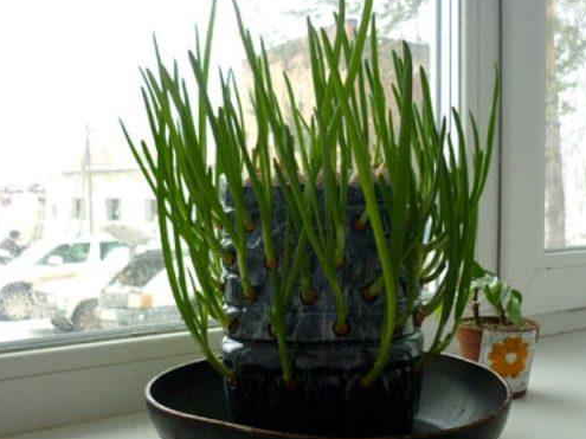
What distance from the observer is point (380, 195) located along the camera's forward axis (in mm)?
451

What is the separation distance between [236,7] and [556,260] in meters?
0.76

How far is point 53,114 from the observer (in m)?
0.67

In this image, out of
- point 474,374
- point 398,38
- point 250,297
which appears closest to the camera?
point 250,297

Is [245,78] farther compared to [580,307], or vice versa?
[580,307]

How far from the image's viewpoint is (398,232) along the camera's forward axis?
0.42 m

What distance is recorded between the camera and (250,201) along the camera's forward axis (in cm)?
46

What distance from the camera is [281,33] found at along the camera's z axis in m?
0.80

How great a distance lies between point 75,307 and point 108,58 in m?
0.23

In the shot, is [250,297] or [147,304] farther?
[147,304]

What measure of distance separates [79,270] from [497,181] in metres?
0.56

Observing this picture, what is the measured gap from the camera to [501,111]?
97 cm

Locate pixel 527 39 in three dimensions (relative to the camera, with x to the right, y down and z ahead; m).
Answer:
(0.32, -0.24, 0.99)

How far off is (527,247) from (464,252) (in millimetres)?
557

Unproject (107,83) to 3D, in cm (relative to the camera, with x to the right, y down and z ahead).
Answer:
(-17, -13, 69)

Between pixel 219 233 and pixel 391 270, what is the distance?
13 centimetres

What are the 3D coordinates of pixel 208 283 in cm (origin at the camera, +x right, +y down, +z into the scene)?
(-6, 4, 48)

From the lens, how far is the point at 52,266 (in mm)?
665

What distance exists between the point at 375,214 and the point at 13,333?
0.38 metres

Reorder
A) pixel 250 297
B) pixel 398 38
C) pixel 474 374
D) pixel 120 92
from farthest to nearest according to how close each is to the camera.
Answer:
pixel 398 38 → pixel 120 92 → pixel 474 374 → pixel 250 297

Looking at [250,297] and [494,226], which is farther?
[494,226]

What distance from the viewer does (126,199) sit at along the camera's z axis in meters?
0.71

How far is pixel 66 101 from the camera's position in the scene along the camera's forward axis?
0.67m
